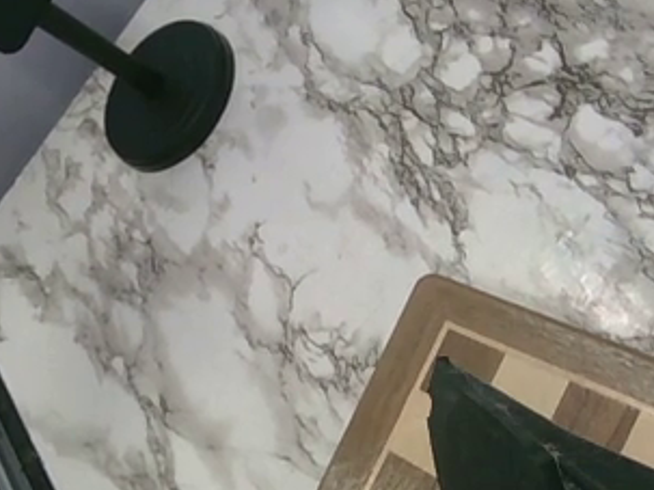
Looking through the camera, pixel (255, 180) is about 52.8 centimetres away.
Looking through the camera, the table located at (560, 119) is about 42.9 centimetres away.
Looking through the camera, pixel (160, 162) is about 57.3 centimetres away.
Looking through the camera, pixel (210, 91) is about 55.9 centimetres away.
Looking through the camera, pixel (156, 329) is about 53.2 centimetres away.
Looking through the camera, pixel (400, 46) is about 50.0 centimetres away.
